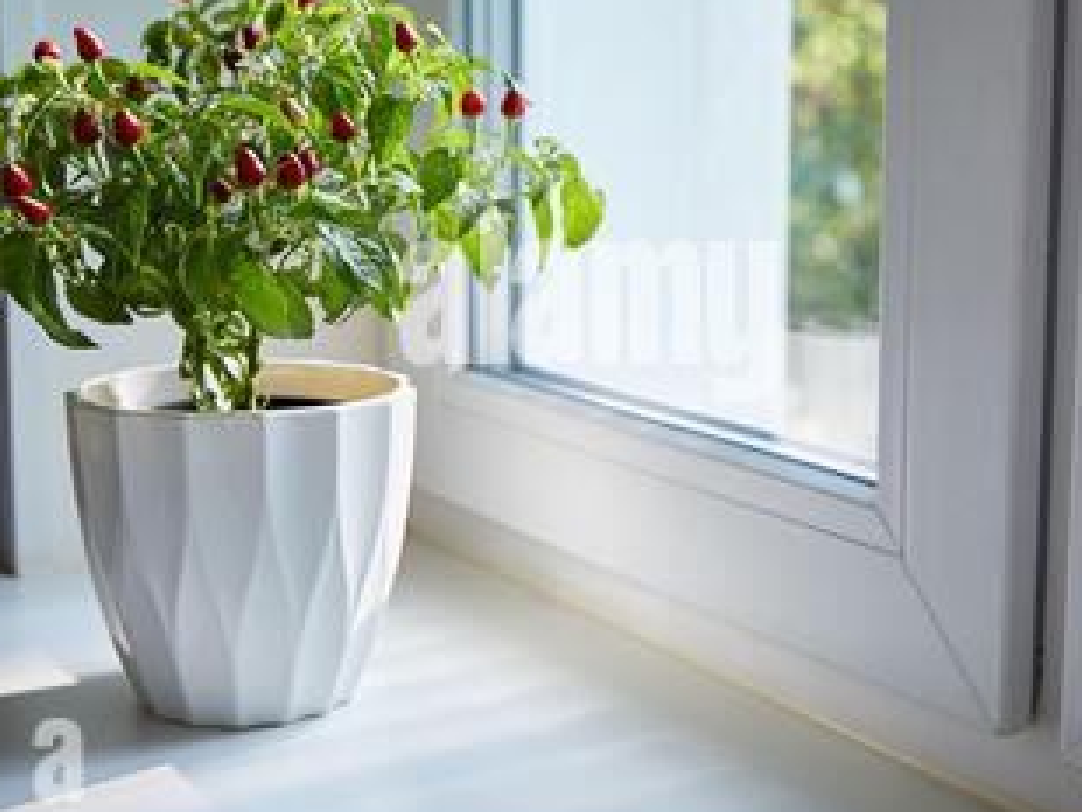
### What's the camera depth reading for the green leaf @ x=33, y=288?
1093 mm

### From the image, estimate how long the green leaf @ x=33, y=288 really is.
49 mm

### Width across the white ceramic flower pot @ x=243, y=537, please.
142 mm

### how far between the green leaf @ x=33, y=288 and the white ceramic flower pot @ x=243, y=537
129 mm

